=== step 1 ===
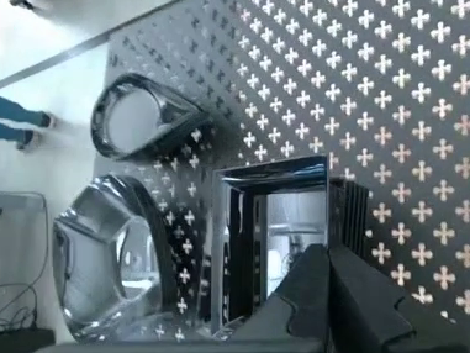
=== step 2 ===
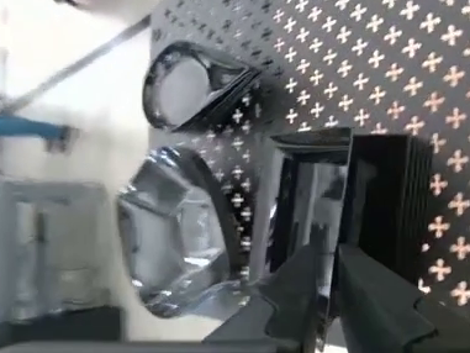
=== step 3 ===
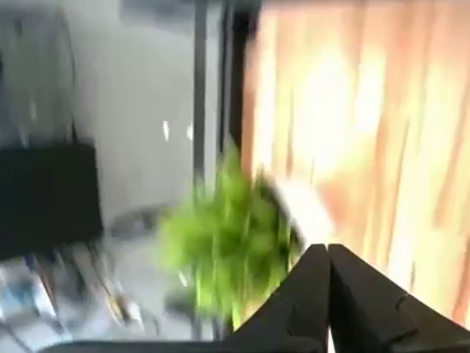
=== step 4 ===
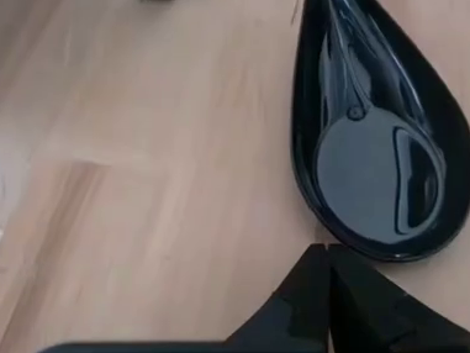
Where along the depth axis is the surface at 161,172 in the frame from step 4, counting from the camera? 13.2 cm
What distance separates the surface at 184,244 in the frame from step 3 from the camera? 28.8 cm
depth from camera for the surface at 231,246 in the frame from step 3 27.7 cm
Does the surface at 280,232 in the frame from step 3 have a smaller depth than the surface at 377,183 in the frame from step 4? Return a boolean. false
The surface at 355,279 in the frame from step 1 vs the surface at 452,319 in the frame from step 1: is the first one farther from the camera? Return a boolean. false
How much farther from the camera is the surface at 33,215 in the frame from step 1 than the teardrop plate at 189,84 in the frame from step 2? 224.4 cm
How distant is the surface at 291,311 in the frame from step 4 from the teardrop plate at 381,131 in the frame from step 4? 6.5 cm
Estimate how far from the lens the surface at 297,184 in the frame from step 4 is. 11.2 cm
